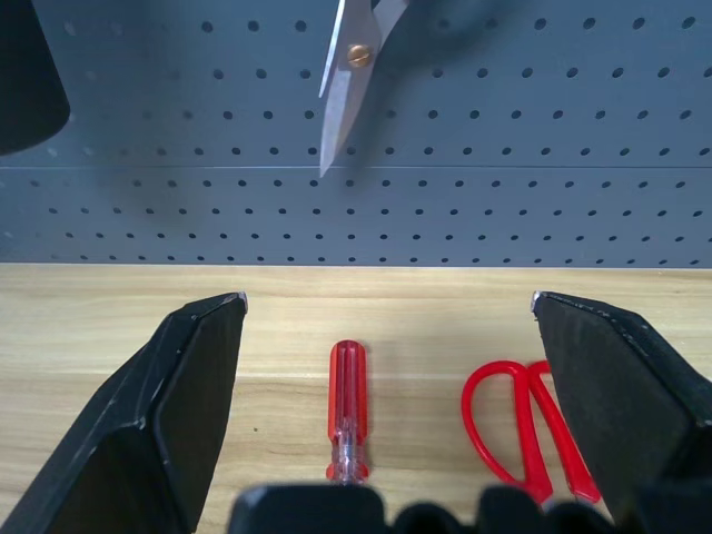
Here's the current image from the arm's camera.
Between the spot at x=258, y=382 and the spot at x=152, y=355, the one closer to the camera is the spot at x=152, y=355.
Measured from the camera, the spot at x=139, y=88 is 24.8 cm away.
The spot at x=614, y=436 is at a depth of 7.4 cm.
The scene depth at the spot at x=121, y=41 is 22.9 cm.
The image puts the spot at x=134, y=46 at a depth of 23.0 cm.
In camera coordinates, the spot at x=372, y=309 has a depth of 32.3 cm.
